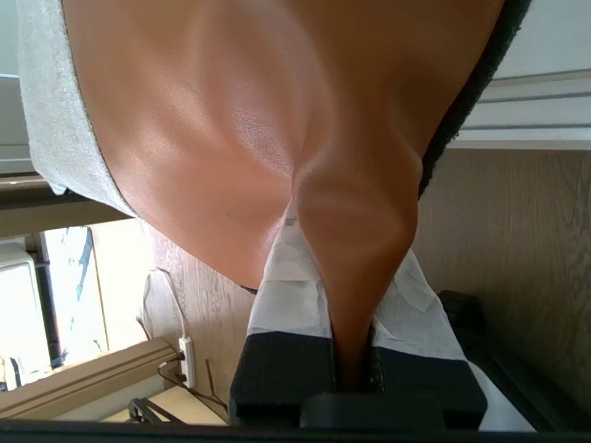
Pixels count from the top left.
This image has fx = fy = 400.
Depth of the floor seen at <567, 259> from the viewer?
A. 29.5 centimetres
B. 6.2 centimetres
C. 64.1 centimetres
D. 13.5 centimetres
C. 64.1 centimetres
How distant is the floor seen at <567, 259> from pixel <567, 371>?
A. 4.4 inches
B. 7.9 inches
B. 7.9 inches
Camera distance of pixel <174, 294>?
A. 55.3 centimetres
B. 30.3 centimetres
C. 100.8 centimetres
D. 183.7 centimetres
D. 183.7 centimetres
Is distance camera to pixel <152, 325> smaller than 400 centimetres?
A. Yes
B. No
A. Yes
